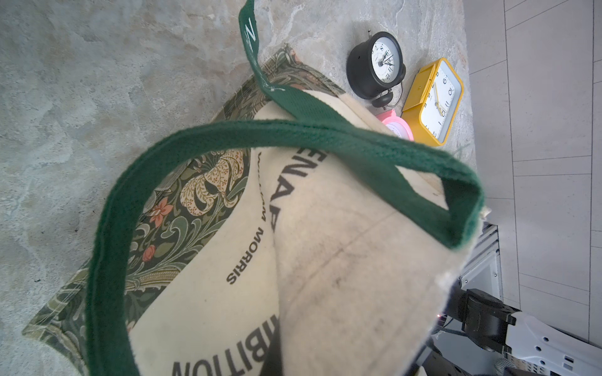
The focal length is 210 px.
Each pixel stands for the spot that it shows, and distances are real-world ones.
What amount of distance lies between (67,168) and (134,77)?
4.60 inches

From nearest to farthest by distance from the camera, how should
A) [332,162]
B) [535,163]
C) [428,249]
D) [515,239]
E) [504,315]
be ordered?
[428,249]
[332,162]
[504,315]
[535,163]
[515,239]

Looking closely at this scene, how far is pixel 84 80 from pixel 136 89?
0.045 meters

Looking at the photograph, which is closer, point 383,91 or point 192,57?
point 192,57

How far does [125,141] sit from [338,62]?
33.3cm

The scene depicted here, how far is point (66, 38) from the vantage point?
0.216m

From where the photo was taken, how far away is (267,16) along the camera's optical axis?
306 mm

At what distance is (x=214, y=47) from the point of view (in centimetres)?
27.8

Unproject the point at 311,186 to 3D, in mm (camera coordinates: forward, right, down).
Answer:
(82, 6, -2)

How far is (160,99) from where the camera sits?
255 mm

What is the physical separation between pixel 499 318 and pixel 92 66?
68.9cm

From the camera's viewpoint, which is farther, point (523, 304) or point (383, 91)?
point (523, 304)

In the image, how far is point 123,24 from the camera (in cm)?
23.6

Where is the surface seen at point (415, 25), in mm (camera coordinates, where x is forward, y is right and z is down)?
(437, 247, -322)

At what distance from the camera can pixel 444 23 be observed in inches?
18.68

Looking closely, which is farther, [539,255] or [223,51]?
[539,255]

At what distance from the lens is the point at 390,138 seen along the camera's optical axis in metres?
0.069

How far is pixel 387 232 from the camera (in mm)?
67

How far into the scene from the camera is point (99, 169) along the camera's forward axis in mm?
234

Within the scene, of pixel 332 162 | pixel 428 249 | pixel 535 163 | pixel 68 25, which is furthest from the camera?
pixel 535 163

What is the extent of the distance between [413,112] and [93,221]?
552 millimetres

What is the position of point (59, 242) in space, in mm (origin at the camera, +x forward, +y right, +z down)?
(224, -253, 52)

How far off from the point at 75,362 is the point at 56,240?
0.428 feet
